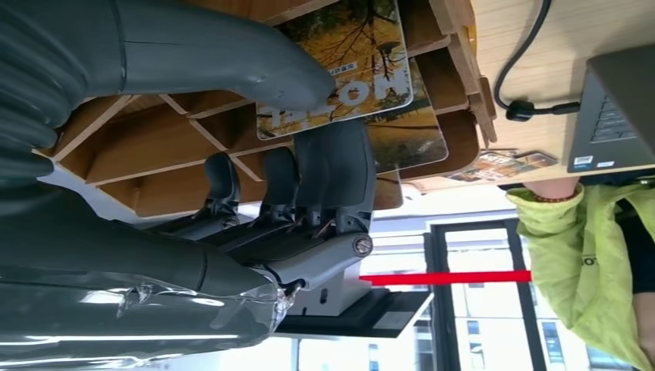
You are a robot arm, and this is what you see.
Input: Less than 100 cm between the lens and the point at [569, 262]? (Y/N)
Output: Y
